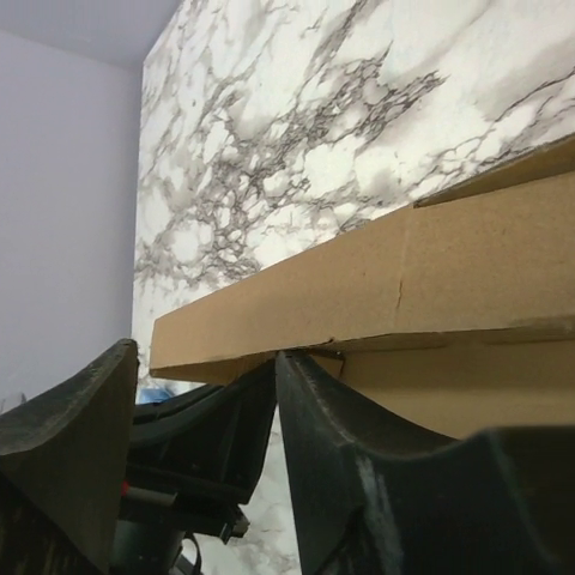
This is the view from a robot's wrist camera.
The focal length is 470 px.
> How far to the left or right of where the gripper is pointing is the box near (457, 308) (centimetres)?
right 6
